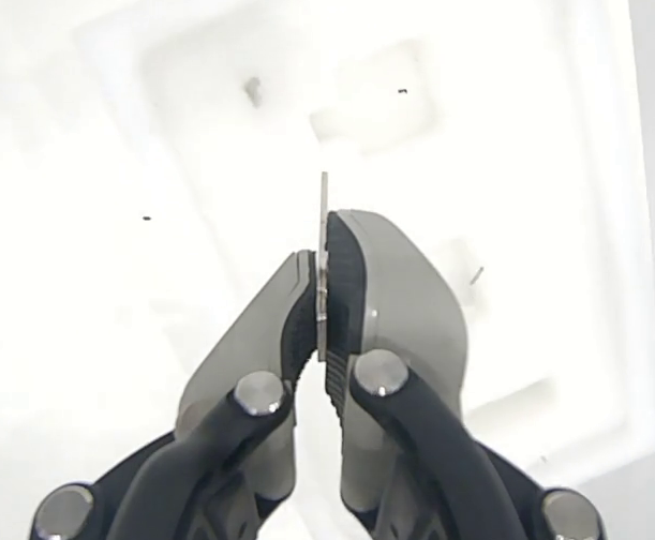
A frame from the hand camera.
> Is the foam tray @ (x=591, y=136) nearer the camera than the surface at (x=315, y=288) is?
no
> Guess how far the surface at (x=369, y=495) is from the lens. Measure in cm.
9.2 centimetres
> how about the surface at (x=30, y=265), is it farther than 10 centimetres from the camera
yes
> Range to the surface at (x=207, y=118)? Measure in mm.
229 millimetres
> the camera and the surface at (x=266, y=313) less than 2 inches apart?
no
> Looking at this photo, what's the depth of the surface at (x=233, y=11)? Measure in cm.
21.7 centimetres
